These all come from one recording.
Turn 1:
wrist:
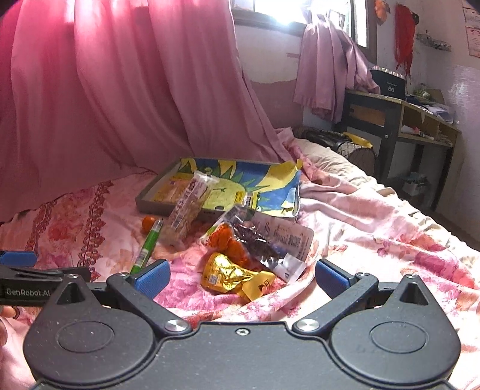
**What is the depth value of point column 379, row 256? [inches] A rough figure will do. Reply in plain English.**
The range from the camera to point column 379, row 256 is 15 inches.

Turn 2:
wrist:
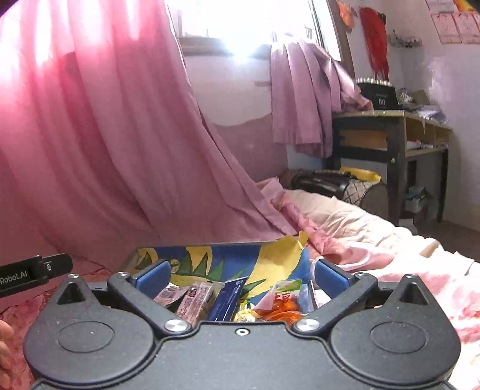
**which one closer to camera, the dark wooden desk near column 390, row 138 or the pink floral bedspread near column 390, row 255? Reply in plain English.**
Of the dark wooden desk near column 390, row 138 and the pink floral bedspread near column 390, row 255, nearest the camera position is the pink floral bedspread.

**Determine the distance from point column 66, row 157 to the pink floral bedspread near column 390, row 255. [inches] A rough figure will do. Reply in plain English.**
distance from point column 66, row 157 to the pink floral bedspread near column 390, row 255 is roughly 28 inches

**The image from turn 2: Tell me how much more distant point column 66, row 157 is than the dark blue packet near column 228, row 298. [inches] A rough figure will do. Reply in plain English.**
Point column 66, row 157 is farther from the camera than the dark blue packet near column 228, row 298 by 4 inches.

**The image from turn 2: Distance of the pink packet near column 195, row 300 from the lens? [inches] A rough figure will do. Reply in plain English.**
The pink packet near column 195, row 300 lies at roughly 12 inches from the camera.

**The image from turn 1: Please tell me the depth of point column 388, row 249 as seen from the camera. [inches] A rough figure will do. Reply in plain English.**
The photo places point column 388, row 249 at a depth of 15 inches.

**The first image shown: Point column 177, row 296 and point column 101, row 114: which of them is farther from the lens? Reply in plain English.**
As for point column 177, row 296 and point column 101, row 114, the farther away is point column 101, row 114.

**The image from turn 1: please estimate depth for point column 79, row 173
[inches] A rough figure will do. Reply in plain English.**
Point column 79, row 173 sits 22 inches from the camera.

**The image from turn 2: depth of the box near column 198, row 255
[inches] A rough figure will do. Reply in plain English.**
Seen from the camera, the box near column 198, row 255 lies at a depth of 17 inches.

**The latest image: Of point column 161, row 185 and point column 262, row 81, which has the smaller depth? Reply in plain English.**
Of point column 161, row 185 and point column 262, row 81, the lower depth value goes to point column 161, row 185.

